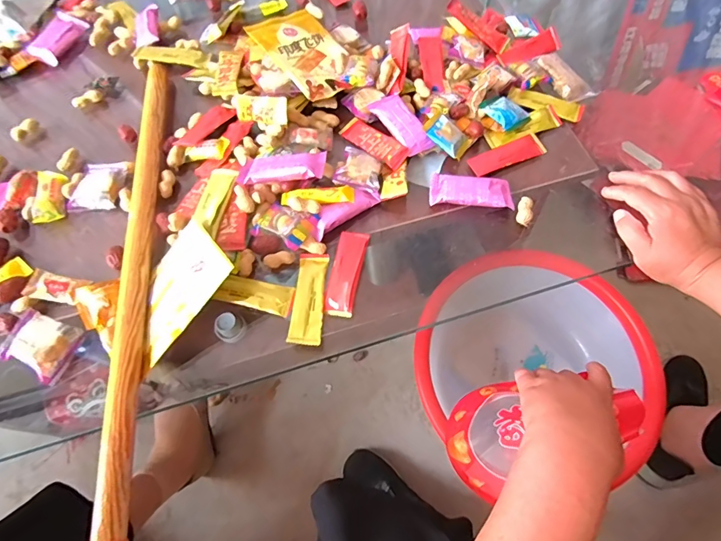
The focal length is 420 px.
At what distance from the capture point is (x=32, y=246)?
1.738ft

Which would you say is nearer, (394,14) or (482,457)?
(482,457)

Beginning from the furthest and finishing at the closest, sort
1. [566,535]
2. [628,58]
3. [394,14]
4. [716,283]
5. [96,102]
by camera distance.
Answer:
[628,58]
[394,14]
[96,102]
[716,283]
[566,535]

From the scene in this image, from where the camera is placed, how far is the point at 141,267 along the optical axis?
1.510ft

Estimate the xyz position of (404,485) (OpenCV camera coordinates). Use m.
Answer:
(0.081, 0.384, 0.738)

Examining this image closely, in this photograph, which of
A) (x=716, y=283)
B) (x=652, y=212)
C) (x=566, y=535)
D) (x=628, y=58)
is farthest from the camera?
(x=628, y=58)

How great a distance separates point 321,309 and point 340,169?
0.574 feet

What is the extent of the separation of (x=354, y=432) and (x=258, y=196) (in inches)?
21.71

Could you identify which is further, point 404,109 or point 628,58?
point 628,58

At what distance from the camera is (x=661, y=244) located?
0.41 metres

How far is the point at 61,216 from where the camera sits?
0.52 metres

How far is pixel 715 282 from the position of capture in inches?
15.10

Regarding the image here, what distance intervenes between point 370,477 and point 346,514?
0.42 metres

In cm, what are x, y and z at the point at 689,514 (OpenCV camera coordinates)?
(58.3, 43.3, 68.5)

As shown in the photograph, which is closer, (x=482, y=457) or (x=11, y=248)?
(x=482, y=457)

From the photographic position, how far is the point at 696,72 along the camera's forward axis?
3.743ft

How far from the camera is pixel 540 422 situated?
0.33 meters

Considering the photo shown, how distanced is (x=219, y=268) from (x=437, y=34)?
46.8 cm

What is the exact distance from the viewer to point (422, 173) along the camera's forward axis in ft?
1.72

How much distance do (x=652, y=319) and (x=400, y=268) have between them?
0.56 m

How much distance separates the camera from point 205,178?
1.736ft

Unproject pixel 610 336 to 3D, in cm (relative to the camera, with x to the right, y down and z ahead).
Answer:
(41.5, 10.8, 65.3)

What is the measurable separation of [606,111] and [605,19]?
1.096 feet
